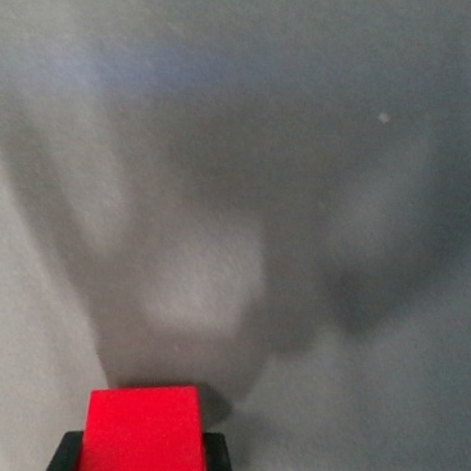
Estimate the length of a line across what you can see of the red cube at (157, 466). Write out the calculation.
Actual size ≈ 3.4 cm
Edges: (78, 470), (205, 464)
Size in pixels = √((205 − 78)² + (470 − 464)²) = 127 px
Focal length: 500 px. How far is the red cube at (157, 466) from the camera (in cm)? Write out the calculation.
Depth = focal length × actual size ÷ size in pixels = 500 × 3.4 ÷ 127 = 13.4 cm
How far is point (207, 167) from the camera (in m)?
0.12
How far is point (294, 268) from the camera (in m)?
0.13
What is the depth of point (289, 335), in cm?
14.6
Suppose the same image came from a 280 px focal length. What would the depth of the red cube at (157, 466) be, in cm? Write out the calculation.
Depth = focal length × actual size ÷ size in pixels = 280 × 3.4 ÷ 127 = 7.5 cm
